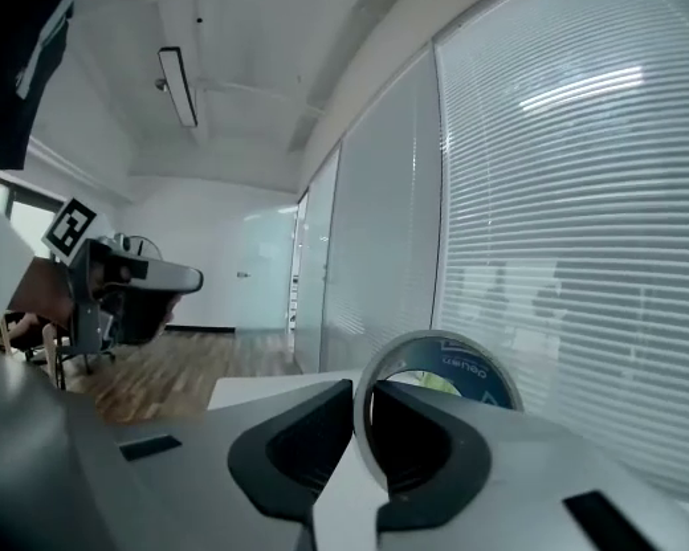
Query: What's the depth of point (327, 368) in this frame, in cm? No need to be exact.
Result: around 138 cm
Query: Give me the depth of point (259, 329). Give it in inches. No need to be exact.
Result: around 118 in
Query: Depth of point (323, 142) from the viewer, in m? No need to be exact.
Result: around 2.01 m
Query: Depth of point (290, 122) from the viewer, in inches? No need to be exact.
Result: around 97 in
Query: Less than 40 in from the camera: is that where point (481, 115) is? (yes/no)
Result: yes
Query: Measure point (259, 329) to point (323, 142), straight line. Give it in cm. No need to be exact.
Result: around 273 cm
